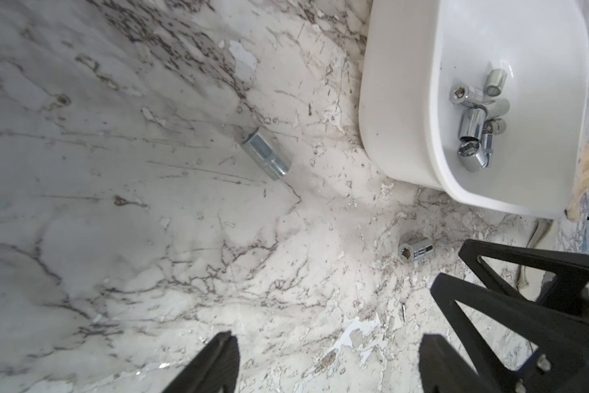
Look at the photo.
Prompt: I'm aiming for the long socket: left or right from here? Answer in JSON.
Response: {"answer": "left"}

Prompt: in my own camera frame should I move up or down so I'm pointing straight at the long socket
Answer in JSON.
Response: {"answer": "up"}

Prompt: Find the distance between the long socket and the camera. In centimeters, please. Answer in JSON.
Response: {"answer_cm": 13.4}

